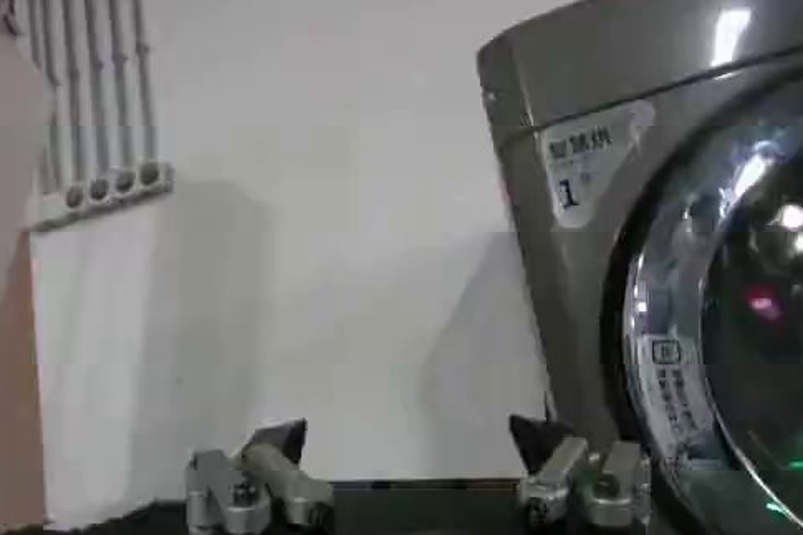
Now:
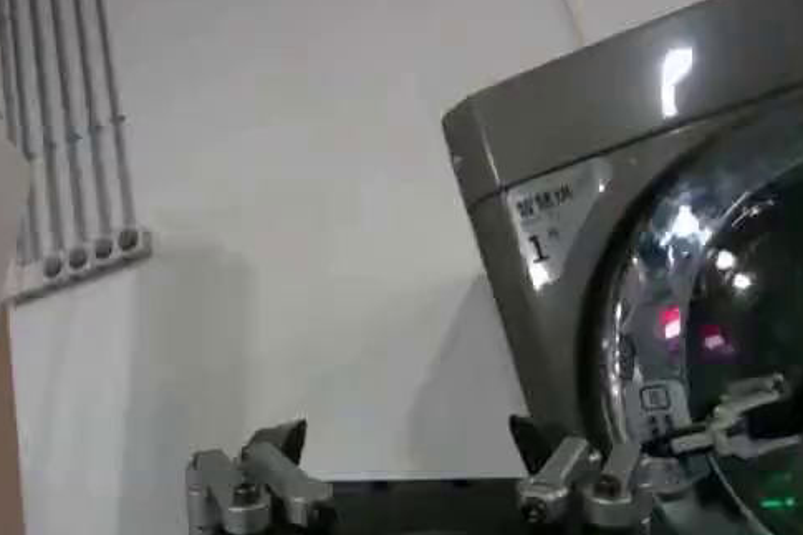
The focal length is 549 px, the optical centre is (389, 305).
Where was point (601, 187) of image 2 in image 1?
[642, 132]
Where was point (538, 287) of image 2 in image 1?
[566, 232]
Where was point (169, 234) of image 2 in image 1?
[191, 169]
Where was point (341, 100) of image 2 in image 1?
[373, 39]
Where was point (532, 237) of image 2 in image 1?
[563, 181]
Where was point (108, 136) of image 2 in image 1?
[133, 67]
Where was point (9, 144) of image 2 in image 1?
[33, 66]
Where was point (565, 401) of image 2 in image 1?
[584, 352]
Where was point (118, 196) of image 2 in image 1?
[141, 128]
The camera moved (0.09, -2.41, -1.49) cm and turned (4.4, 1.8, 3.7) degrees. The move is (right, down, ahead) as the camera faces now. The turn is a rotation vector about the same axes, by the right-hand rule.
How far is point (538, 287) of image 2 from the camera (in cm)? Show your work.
Same point in image 1: (566, 232)
Lens distortion: small
With the camera's turn undone = (566, 232) rotated by (-4.4, -1.8, -3.7) degrees = (542, 265)
Disparity in y = 265 - 287 = -22 px
Pixels from centre = 265 - 305 = -40 px
Depth = (focal length * move down - pixels from centre * move ahead) / disparity = (549 * (-2.41) - (-40) * (-1.49)) / (-22) = (-1323.09 - 59.6) / (-22) = -1382.69 / (-22) = 62.8 cm
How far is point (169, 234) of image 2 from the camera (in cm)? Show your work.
Same point in image 1: (191, 169)
Lens distortion: small
With the camera's turn undone = (191, 169) rotated by (-4.4, -1.8, -3.7) degrees = (167, 225)
Disparity in y = 225 - 234 = -9 px, too small to triangulate
Estimated depth ≈ 168.8 cm
